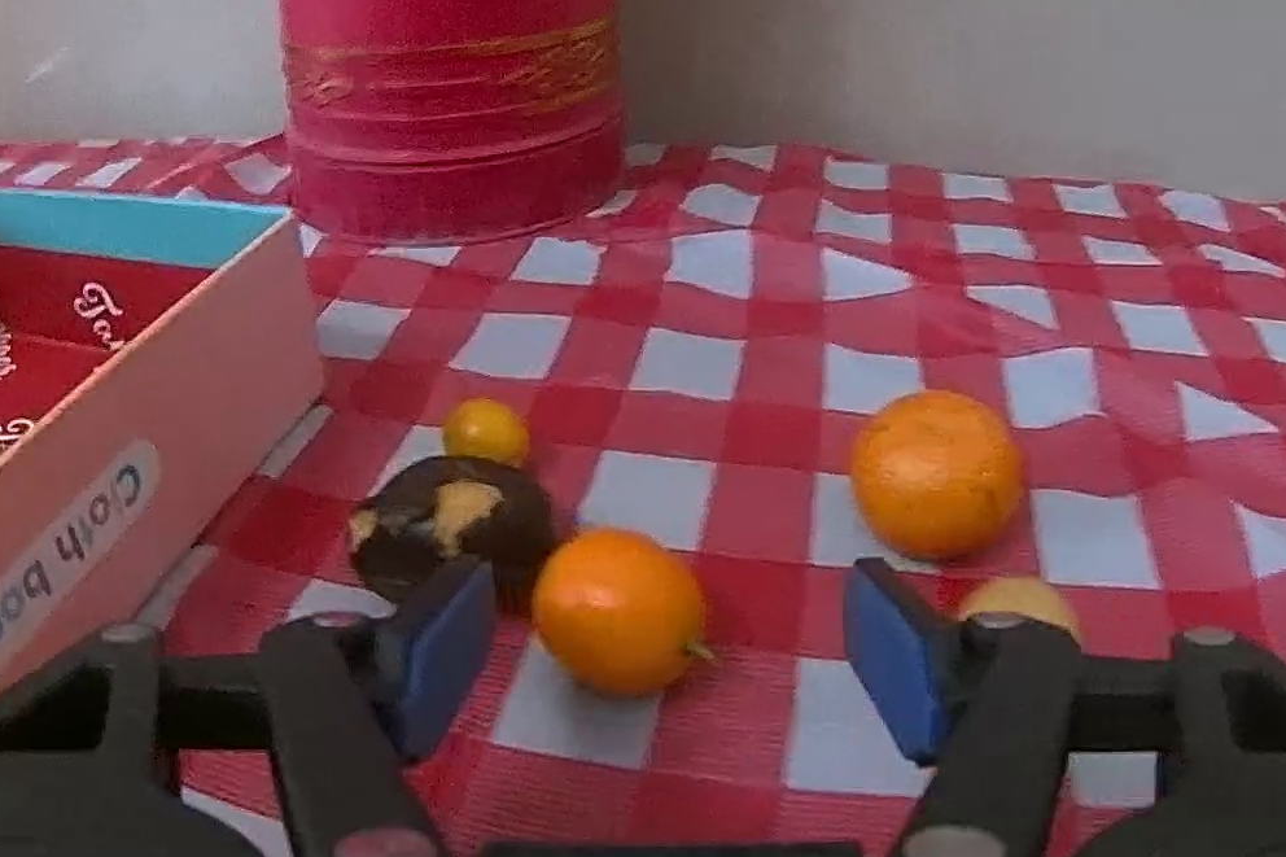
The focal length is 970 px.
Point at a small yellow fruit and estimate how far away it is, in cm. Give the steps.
Pixel: (477, 427)
Opposite edges: (444, 423), (528, 437)
Size in the image = sqrt((528 - 444)^2 + (437 - 423)^2) = 85 px
Real size ≈ 2.2 cm
Depth = focal length * real size / size in the image = 970 * 2.2 / 85 = 25.1 cm
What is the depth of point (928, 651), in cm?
9.3
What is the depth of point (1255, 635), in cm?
19.0
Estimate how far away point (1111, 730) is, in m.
0.082
